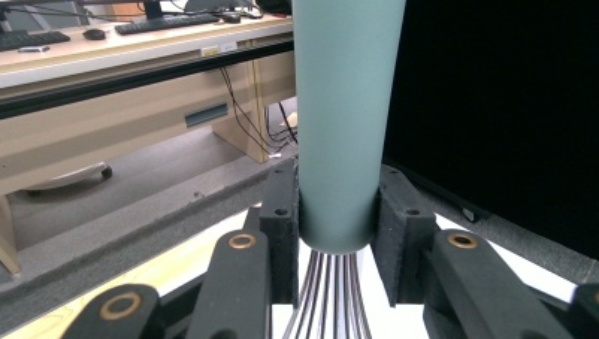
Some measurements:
How far is the spot at pixel (0,176) from me, looking through this camera? Round it. Answer in a sentence.
Relative to the camera, the spot at pixel (0,176) sits at a depth of 112 cm.
the camera and the spot at pixel (593,147) more than 40 cm apart?
Yep.
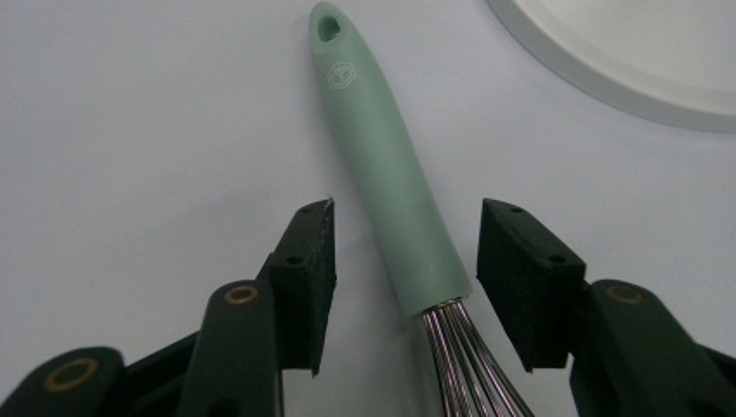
How far is the spot at pixel (195,131) from me, looking through this camera? Round it. Answer in a sentence.
Relative to the camera, the spot at pixel (195,131) sits at a depth of 15 cm.
the camera and the spot at pixel (316,21) more than 30 cm apart?
Nope.
